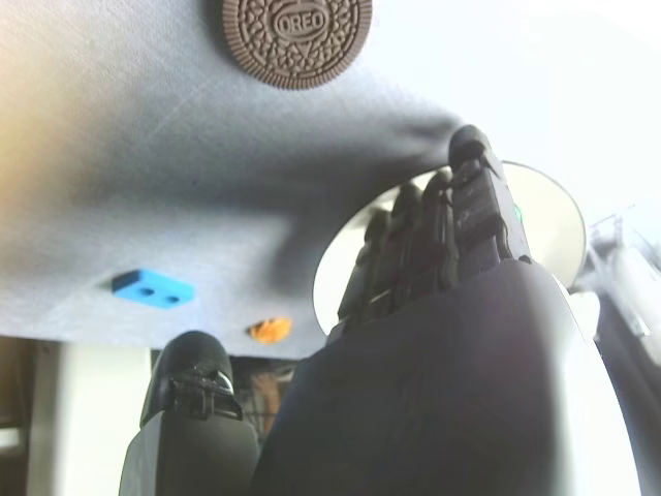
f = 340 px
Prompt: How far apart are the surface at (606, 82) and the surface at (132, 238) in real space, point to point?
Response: 25.9 cm

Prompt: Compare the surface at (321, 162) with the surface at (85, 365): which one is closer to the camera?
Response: the surface at (321, 162)

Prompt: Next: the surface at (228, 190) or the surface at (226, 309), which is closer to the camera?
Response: the surface at (228, 190)

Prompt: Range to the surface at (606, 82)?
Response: 17.6 cm

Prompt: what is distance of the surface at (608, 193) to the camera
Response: 29.9 cm

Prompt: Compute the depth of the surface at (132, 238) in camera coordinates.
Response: 17.3 cm

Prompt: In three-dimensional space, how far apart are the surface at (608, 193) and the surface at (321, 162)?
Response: 27.8 cm

